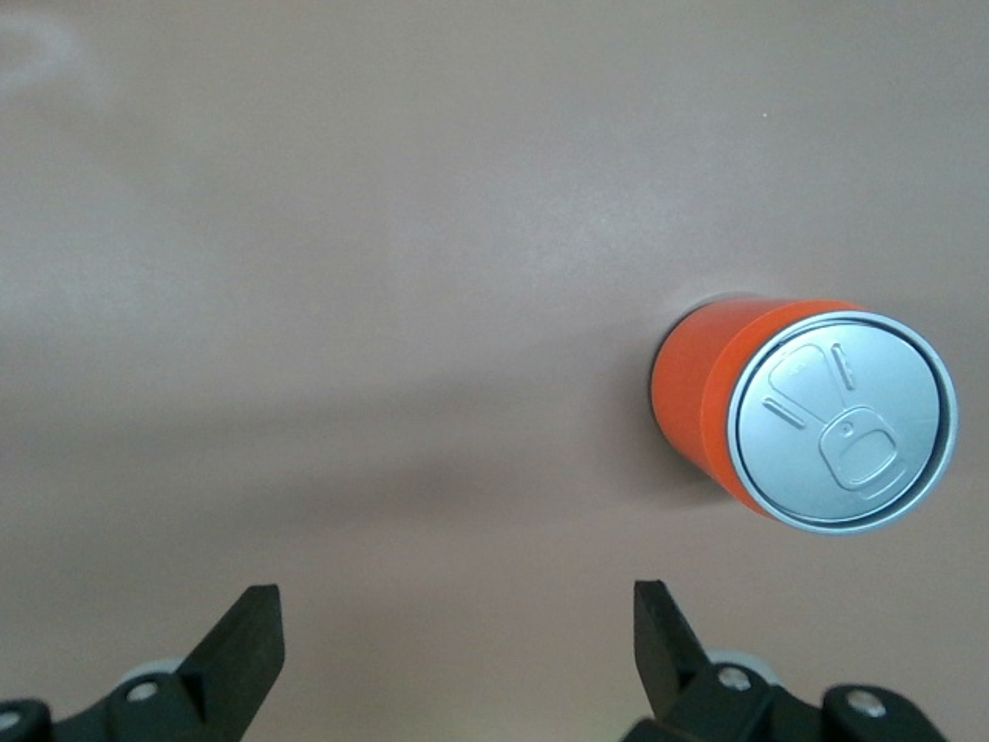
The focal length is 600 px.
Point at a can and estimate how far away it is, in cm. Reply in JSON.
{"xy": [812, 405], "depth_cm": 42.8}
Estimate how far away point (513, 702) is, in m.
0.683
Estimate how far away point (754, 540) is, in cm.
65.3
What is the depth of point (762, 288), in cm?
61.6
